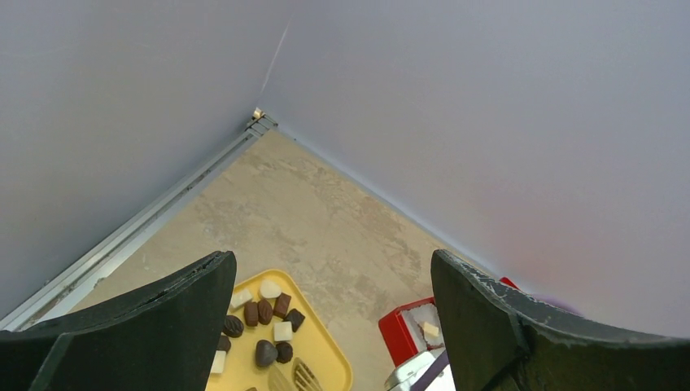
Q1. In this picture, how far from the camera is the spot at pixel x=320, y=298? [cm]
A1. 59.3 centimetres

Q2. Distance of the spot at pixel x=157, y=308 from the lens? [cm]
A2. 8.7 centimetres

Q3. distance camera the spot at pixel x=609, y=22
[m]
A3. 0.536 metres

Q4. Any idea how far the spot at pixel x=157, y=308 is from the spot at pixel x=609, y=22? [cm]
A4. 70.3 centimetres

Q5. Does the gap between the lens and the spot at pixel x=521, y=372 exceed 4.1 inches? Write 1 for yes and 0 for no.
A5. 0

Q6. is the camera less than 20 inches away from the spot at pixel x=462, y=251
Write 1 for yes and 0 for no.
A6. 0

